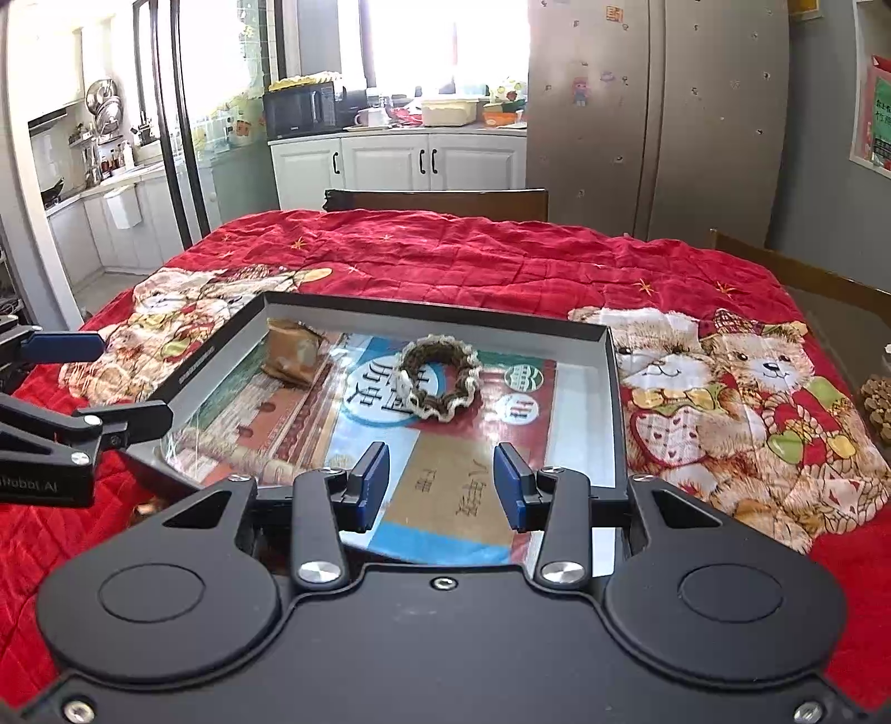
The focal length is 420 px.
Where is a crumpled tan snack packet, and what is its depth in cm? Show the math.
Location: (293, 354)
Opposite edges: (289, 383), (297, 322)
Span in the image = √((297 - 289)² + (383 - 322)²) = 62 px
Real span ≈ 4.9 cm
Distance = focal length × real span / span in the image = 420 × 4.9 / 62 = 33.2 cm
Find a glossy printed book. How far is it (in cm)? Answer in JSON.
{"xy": [446, 474], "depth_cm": 24.2}
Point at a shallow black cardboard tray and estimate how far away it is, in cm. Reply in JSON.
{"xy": [435, 312], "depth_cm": 34.2}
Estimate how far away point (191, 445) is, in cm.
25.6
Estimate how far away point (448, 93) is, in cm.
184.0
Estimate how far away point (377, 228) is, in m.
0.591
